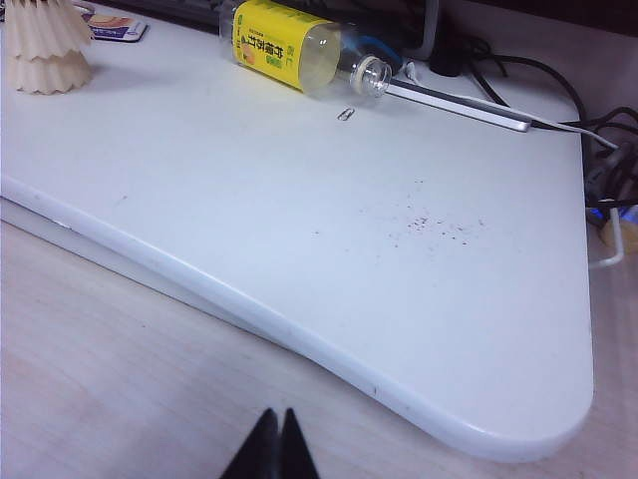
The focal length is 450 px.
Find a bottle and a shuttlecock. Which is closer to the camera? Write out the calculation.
Bottle: at (295, 47), depth ≈ 38.5 cm
Shuttlecock: at (45, 32), depth ≈ 32.7 cm
Depths: 32.7 < 38.5
Closer to the camera: shuttlecock
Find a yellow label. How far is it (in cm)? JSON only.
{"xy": [269, 30], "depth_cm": 39.6}
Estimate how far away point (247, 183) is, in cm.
28.8
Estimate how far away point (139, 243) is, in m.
0.233
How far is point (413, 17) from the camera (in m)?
0.518
